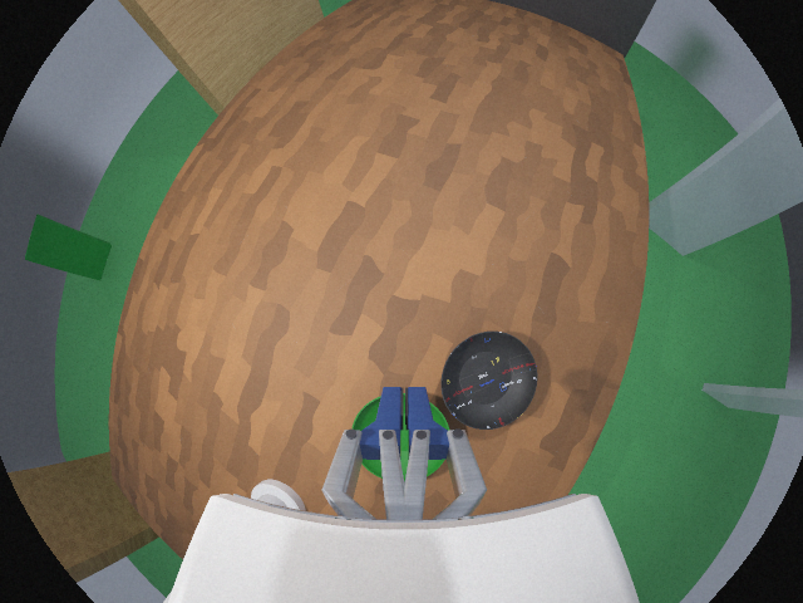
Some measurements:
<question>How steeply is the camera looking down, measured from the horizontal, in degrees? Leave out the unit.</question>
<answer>81</answer>
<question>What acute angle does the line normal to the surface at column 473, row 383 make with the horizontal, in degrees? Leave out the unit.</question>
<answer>90</answer>
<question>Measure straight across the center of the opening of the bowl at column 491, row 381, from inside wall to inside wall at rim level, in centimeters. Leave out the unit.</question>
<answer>11</answer>
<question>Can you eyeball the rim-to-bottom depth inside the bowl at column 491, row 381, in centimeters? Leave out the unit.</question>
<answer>3</answer>
